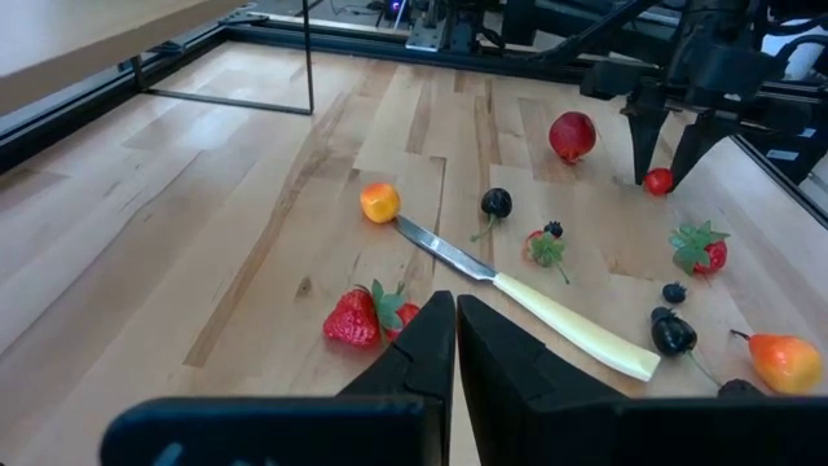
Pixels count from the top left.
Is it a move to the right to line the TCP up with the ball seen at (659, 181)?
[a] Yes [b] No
a
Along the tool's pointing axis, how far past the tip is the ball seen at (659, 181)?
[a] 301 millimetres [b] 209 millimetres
a
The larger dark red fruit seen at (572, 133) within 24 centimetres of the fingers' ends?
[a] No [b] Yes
a
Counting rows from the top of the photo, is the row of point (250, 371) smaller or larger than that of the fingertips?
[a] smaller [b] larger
b
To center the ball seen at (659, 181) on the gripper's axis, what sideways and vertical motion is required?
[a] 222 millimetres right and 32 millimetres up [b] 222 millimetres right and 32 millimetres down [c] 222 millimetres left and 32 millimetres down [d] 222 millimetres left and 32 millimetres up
b
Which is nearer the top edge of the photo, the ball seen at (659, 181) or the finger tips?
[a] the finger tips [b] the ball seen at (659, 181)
b
